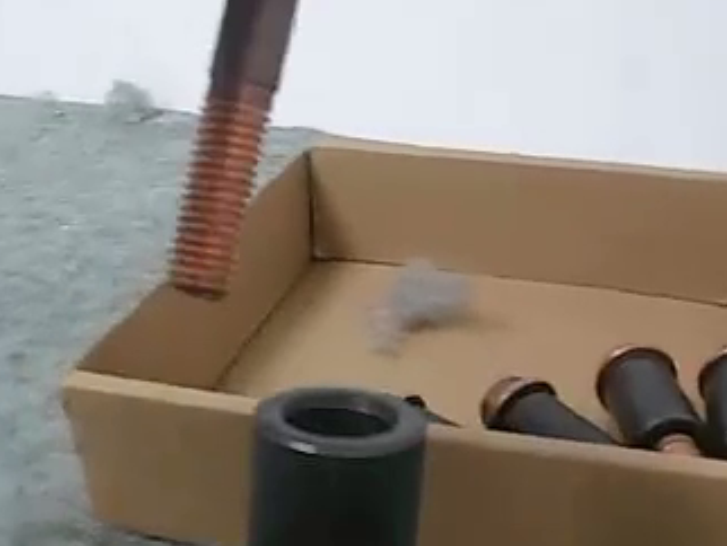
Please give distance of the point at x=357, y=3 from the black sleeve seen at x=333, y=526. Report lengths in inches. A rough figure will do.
16 in.
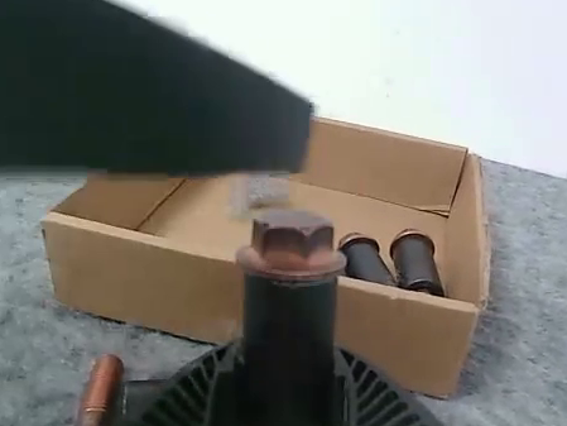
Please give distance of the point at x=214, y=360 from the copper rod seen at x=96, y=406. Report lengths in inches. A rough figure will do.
4 in.
